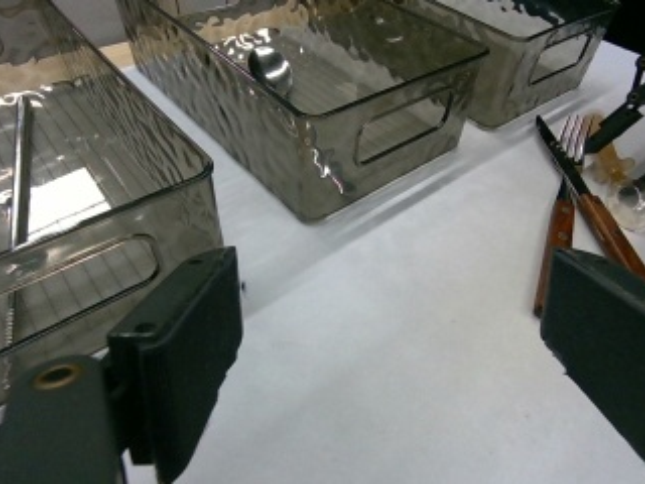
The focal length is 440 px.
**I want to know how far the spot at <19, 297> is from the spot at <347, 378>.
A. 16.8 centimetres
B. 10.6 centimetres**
A.

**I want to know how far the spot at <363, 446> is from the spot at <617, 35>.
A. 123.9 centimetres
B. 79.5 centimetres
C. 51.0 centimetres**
B.

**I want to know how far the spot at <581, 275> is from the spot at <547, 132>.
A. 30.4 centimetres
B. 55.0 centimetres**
A.

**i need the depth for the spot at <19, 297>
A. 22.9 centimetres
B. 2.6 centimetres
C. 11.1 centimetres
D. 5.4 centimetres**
A.

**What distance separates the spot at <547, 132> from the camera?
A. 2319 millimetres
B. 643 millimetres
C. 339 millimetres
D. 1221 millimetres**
C.

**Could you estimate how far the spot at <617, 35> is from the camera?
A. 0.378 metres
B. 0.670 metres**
B.

